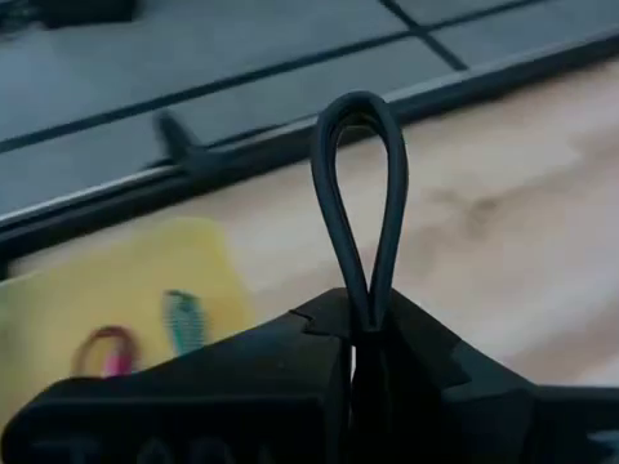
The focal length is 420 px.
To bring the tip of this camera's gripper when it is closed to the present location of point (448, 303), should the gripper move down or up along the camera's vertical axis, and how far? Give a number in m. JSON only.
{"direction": "down", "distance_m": 0.026}

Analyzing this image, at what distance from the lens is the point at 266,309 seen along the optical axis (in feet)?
0.881

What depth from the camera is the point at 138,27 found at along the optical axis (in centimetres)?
209.0

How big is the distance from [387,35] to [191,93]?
94.9cm

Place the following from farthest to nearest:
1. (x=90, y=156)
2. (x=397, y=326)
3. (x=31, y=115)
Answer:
(x=31, y=115), (x=90, y=156), (x=397, y=326)

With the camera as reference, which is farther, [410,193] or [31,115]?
[31,115]

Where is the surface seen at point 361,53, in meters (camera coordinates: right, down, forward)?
(0.238, -0.807, 1.885)

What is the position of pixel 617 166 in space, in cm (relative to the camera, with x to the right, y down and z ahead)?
(24.9, -5.3, 32.8)

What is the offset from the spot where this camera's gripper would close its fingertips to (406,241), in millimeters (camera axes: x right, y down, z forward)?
(56, -13, 186)

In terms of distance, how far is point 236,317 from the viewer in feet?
0.872

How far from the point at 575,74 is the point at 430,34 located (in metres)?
1.772

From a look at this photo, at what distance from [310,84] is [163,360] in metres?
1.667

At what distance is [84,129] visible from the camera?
5.399 feet

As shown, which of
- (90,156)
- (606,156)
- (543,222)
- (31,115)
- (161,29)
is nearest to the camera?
(543,222)

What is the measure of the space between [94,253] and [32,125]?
1.729 m

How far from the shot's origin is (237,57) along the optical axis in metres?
1.895

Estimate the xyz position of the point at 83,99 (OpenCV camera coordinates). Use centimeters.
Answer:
(-94.2, -55.1, 176.2)

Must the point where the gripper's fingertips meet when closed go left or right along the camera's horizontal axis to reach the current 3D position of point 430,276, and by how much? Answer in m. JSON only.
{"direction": "right", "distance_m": 0.068}

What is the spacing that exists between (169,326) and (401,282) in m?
0.151

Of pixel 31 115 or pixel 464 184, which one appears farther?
pixel 31 115

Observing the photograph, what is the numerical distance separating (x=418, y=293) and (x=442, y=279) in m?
0.021

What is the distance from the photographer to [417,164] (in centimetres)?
33.7

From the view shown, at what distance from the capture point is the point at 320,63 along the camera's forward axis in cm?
184.8

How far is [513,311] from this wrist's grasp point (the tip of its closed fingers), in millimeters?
194

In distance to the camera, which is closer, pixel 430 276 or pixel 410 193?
pixel 430 276

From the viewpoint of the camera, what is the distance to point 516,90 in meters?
0.388

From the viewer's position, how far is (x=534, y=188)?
318 mm
